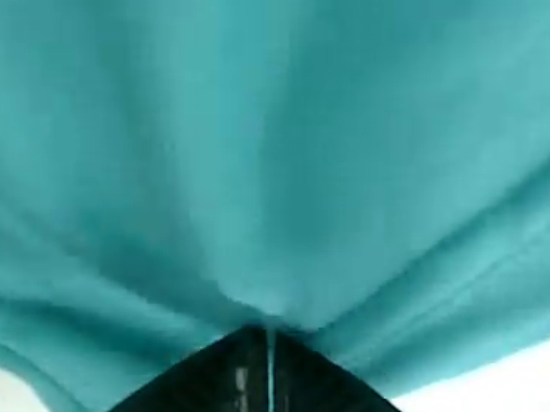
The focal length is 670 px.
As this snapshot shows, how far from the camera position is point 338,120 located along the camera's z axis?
0.418ft

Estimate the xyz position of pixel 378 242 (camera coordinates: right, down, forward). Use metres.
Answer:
(0.021, 0.007, 0.134)

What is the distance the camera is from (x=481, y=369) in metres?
0.139

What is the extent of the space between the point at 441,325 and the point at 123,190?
0.070 metres

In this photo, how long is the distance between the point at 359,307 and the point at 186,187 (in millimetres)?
43

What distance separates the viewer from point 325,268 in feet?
0.446

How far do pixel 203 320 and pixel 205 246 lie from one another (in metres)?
0.017

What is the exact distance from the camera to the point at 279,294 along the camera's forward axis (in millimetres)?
137

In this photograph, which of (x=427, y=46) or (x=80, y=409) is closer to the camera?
(x=427, y=46)

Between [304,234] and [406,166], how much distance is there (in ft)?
0.080

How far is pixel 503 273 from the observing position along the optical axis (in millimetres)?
132

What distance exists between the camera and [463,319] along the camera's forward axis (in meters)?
0.134

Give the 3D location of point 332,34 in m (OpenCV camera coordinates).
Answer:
(0.010, -0.030, 0.122)

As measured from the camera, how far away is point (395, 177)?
0.131 metres

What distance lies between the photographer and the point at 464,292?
133mm

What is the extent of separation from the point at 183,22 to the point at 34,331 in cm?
6.9

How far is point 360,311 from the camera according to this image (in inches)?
5.41

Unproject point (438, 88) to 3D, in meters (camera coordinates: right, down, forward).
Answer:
(0.030, -0.022, 0.125)
